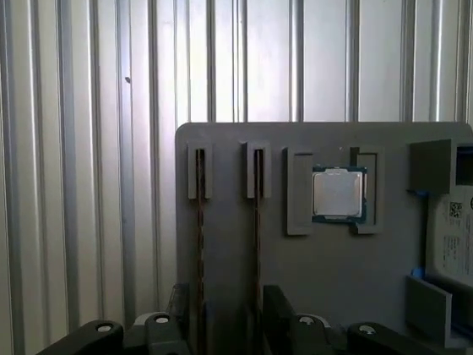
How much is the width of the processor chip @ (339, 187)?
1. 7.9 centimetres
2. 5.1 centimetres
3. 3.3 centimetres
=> 3
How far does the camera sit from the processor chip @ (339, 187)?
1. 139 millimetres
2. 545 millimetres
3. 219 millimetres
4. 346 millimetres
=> 3
